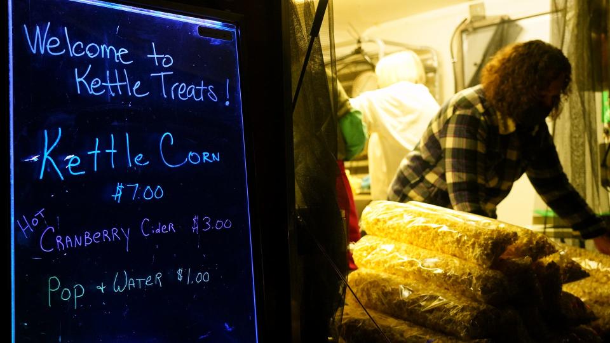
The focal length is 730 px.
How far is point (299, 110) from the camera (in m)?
1.86
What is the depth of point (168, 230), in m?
1.53
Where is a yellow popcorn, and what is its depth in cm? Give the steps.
Location: (431, 269)
Edge pixels: (355, 246), (514, 293)
Span in the image = sqrt((514 - 355)^2 + (293 - 246)^2) = 166 px
Physical span: about 41.4 cm
Depth = focal length * physical span / span in the image = 730 * 41.4 / 166 = 182.1 cm
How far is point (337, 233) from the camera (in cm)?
187.3
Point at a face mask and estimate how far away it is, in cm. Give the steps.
Location: (534, 115)
Edge pixels: (520, 126), (548, 106)
Span in the image = sqrt((548 - 520)^2 + (126 - 106)^2) = 34 px
Physical span: about 11.5 cm
Depth = focal length * physical span / span in the image = 730 * 11.5 / 34 = 246.9 cm
